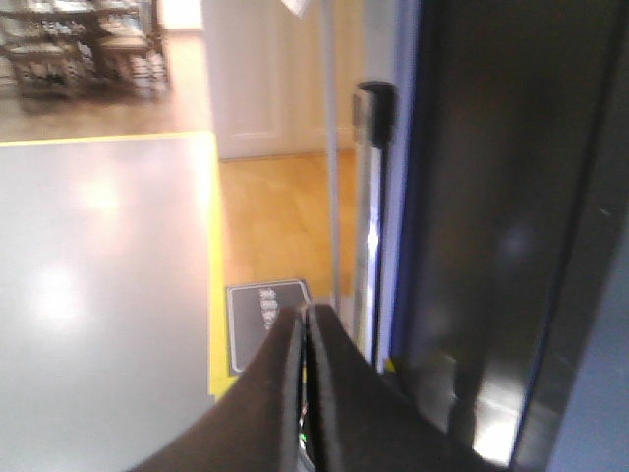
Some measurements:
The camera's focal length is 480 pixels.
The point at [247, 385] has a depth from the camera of 0.081 m.
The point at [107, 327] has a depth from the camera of 1.460 m.
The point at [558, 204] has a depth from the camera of 0.625 m.
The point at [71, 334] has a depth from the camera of 1.441 m.
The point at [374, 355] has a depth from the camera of 1.050 m.
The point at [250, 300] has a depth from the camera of 1.571 m.
